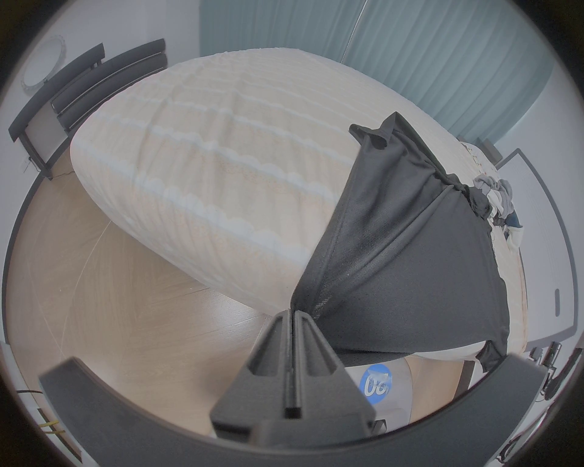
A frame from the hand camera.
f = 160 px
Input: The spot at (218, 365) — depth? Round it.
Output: approximately 38 centimetres
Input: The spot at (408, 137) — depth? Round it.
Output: approximately 24 centimetres
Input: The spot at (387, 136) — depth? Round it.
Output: approximately 21 centimetres
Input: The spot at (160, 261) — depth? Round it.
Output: approximately 45 centimetres
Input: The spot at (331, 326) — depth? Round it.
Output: approximately 12 centimetres
